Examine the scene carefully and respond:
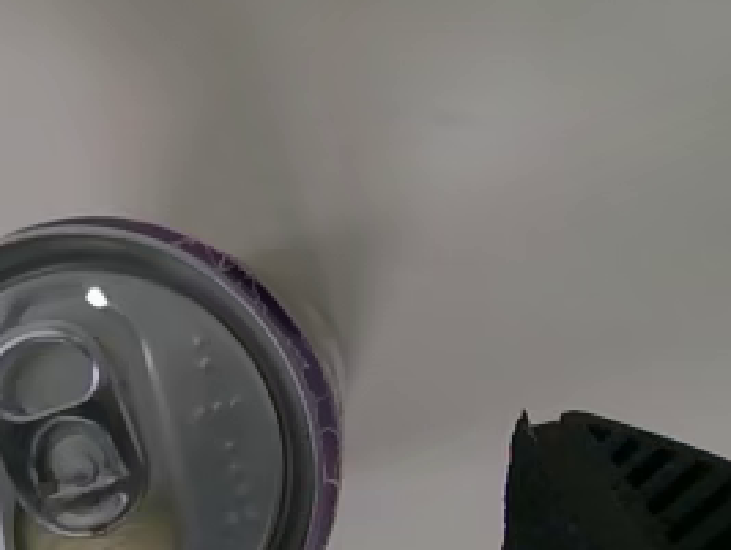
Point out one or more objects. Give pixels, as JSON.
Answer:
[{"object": "can", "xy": [97, 463]}]

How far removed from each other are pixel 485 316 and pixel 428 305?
1.4cm

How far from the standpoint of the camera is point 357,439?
0.865 ft

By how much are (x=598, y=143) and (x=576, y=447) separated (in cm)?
16.8

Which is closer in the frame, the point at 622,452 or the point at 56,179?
the point at 622,452

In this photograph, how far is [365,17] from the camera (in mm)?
267

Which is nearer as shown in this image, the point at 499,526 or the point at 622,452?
the point at 622,452

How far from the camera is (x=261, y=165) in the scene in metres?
0.27

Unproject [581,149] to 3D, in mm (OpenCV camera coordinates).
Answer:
(50, -29, 267)

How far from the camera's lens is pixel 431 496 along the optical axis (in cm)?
26.3

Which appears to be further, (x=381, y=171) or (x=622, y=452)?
(x=381, y=171)

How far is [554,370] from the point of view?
26.5 centimetres

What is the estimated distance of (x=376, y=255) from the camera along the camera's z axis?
265 millimetres

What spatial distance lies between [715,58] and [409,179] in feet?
0.25

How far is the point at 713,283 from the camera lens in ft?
0.88

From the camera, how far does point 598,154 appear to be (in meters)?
0.27

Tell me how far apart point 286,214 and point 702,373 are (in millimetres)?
106

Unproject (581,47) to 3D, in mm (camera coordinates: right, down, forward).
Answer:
(50, -53, 268)
